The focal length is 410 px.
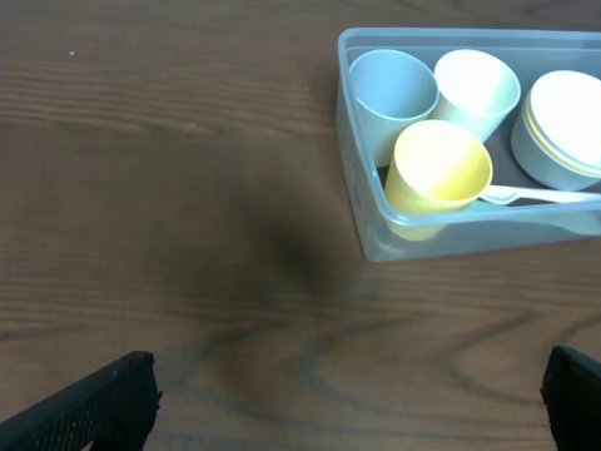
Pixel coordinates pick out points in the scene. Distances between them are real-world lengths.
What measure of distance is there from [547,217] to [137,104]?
375mm

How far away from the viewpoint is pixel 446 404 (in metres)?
0.297

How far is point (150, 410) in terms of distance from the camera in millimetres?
97

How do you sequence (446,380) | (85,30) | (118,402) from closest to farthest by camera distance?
(118,402)
(446,380)
(85,30)

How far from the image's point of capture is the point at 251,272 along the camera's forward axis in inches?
13.25

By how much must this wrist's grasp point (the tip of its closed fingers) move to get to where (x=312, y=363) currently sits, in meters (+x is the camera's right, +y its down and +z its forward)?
(0.000, 0.070, 0.211)

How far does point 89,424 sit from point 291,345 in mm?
244

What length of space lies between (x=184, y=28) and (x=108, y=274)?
0.288 metres

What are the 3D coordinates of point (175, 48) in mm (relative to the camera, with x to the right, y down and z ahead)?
(-131, -188, 445)

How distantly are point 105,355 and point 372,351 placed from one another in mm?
193

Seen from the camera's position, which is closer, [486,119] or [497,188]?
[486,119]

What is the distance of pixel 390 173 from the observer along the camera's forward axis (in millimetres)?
295

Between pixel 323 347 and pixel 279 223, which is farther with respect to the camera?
pixel 279 223

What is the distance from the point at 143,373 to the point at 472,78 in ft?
1.174

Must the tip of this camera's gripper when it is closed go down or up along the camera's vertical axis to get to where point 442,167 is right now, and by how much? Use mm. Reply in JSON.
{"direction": "up", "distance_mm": 82}

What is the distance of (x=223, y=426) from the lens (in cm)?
28.4

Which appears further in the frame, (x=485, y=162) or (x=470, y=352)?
(x=470, y=352)

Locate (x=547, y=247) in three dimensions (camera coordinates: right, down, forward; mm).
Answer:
(235, 21, 363)

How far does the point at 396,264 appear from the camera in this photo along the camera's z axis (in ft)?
1.135

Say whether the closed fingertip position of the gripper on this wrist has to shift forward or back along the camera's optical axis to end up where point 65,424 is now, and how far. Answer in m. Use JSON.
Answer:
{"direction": "back", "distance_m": 0.025}

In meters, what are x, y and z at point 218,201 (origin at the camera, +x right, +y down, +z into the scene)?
(-0.070, -0.021, 0.365)

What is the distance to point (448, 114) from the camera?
0.327m

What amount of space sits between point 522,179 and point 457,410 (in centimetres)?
24.0

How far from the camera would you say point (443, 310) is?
0.330m

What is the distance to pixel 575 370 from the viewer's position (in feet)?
0.254

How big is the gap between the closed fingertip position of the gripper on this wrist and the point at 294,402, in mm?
220

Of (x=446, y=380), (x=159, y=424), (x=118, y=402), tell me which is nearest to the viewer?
(x=118, y=402)
